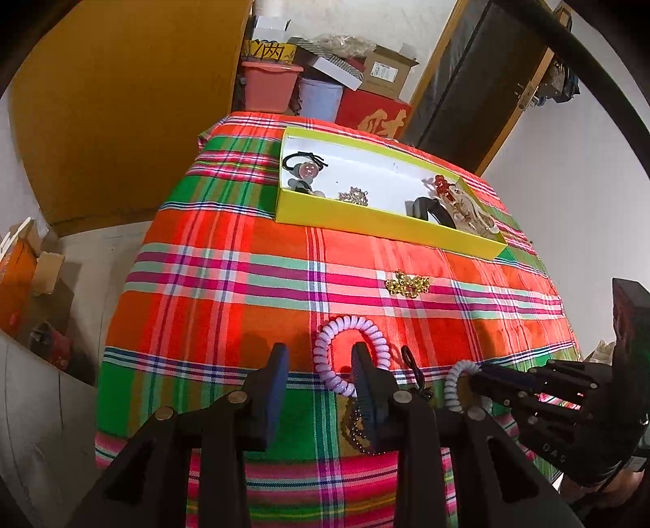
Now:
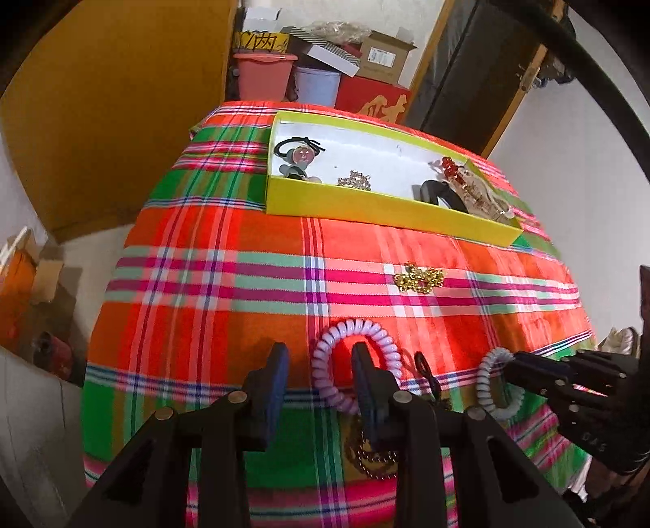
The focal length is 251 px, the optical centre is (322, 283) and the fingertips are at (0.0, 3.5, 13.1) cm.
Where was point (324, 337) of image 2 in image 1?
[325, 329]
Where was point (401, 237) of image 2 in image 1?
[393, 248]
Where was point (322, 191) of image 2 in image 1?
[326, 204]
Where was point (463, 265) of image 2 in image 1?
[448, 274]
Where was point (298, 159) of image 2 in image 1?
[304, 173]
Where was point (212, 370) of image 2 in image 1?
[227, 354]
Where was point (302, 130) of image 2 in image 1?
[307, 145]
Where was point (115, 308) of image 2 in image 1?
[137, 296]
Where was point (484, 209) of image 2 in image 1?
[471, 224]
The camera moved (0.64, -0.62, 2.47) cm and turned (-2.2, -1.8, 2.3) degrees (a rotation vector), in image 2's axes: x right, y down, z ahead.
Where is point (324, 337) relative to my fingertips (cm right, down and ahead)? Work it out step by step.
Same point in image 1: (325, 329)
Lens distortion: small
Without the rotation = (325, 329) rotated by (2.2, 1.8, -2.3) degrees = (334, 319)
Parallax in y = 319 - 337 = -18 px
Pixels from centre = 319 - 283 = 36 px
Depth = (focal length × move down - pixels from centre × move ahead) / parallax = (251 × (-0.62) - 36 × 2.47) / (-18) = (-155.62 - 88.92) / (-18) = -244.54 / (-18) = 13.6 cm
Right of the camera = (x - centre x) × depth / focal length = (324 - 322) × 13.6 / 251 = 0.1 cm
Down from the camera = (y - centre y) × depth / focal length = (337 - 283) × 13.6 / 251 = 2.9 cm
Offset = (right, down, depth) - fingertips = (0.1, 2.9, 13.6) - (0.0, 3.5, 13.1) = (0.1, -0.6, 0.5) cm
Would the fingertips close on that exact spot? maybe
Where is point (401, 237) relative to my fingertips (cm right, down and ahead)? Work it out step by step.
Same point in image 1: (393, 248)
Lens distortion: small
Without the rotation = (393, 248) rotated by (2.2, 1.8, -2.3) degrees = (400, 235)
Parallax in y = 235 - 237 = -2 px, too small to triangulate
Depth by eye ≈ 19.9 cm
Right of the camera ≈ 6.6 cm
Down from the camera ≈ -3.8 cm
Offset = (right, down, depth) - fingertips = (6.6, -3.8, 19.9) - (0.0, 3.5, 13.1) = (6.6, -7.3, 6.8) cm
Would the fingertips close on that exact spot? no
